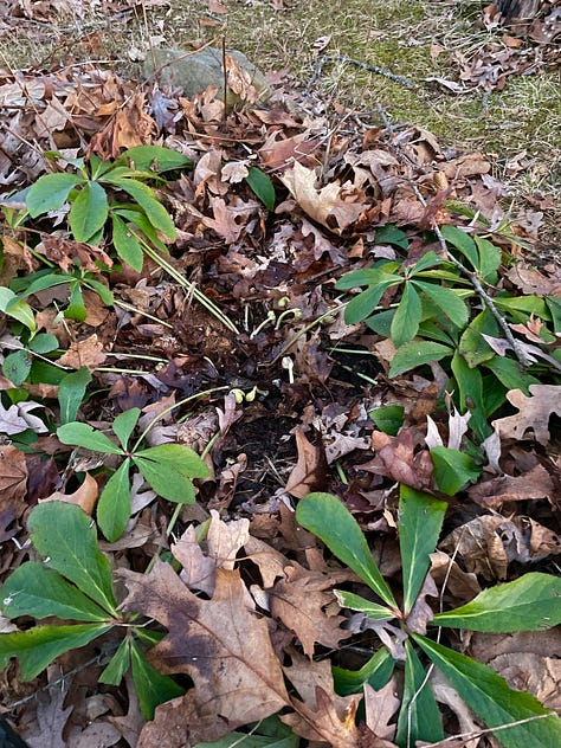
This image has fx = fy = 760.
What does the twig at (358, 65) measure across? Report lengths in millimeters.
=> 16
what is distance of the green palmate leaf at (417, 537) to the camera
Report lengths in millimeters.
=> 734
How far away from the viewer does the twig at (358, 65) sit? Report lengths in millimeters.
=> 1634
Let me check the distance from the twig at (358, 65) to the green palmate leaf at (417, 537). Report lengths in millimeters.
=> 1220
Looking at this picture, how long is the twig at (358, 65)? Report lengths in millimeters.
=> 221
